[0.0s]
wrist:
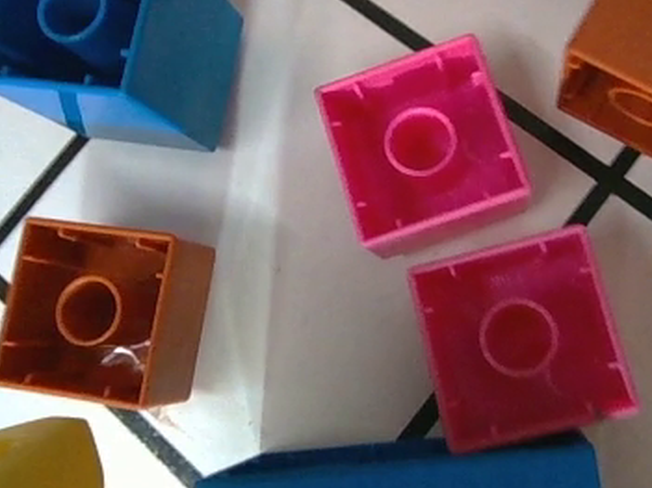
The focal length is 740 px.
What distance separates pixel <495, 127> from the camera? 13 cm
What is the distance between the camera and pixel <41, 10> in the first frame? 13 cm
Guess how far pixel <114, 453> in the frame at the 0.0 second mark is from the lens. 16 cm
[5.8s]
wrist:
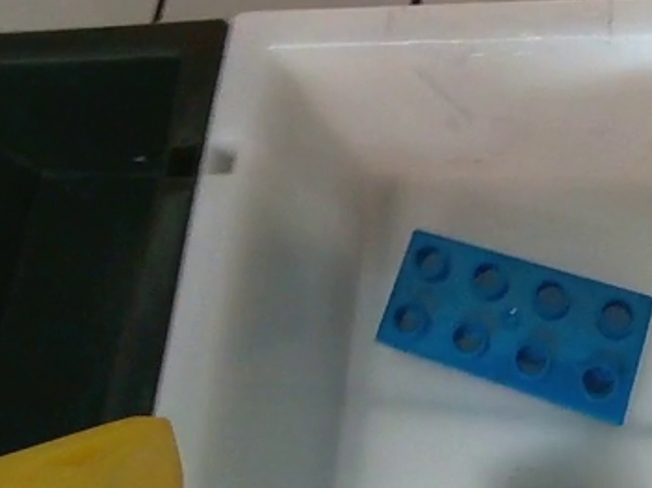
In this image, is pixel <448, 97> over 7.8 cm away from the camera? Yep
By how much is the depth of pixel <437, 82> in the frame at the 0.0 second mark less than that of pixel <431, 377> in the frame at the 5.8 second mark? 7 cm
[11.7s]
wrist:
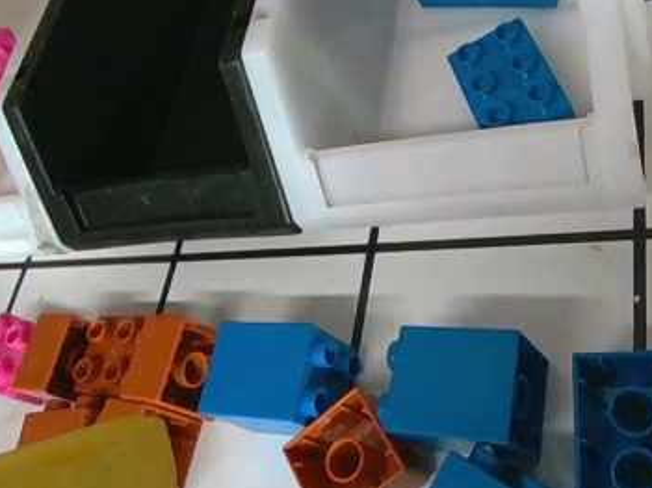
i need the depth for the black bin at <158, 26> 37 cm
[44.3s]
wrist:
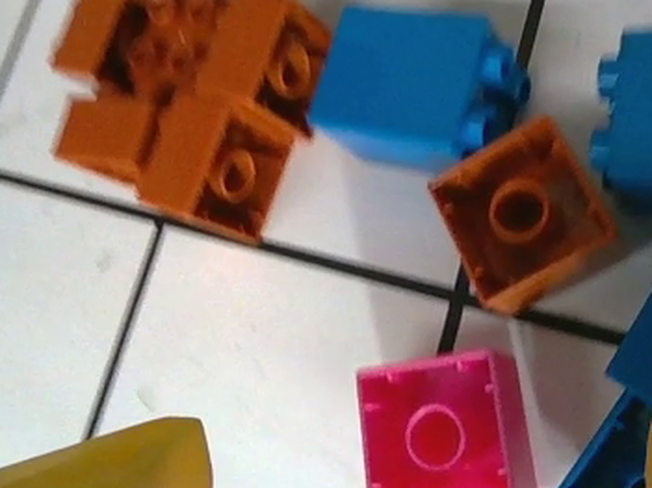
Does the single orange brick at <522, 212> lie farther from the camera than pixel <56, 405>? Nope
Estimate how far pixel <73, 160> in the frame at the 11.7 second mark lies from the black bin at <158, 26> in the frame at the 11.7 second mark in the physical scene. 9 cm
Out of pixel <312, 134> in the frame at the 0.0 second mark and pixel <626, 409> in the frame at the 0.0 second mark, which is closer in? Pixel <626, 409> in the frame at the 0.0 second mark
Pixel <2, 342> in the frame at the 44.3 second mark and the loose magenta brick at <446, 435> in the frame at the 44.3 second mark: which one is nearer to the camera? The loose magenta brick at <446, 435> in the frame at the 44.3 second mark
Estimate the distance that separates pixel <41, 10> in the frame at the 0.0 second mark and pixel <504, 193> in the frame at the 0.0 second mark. 9 cm
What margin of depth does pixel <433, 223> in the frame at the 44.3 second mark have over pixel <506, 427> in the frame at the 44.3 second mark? 4 cm
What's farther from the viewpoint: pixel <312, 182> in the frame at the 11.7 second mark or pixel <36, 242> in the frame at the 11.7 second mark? Pixel <36, 242> in the frame at the 11.7 second mark
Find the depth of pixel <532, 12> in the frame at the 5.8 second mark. 14 cm
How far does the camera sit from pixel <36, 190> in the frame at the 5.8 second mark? 26 cm
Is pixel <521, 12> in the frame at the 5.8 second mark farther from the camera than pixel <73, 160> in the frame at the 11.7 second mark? Nope
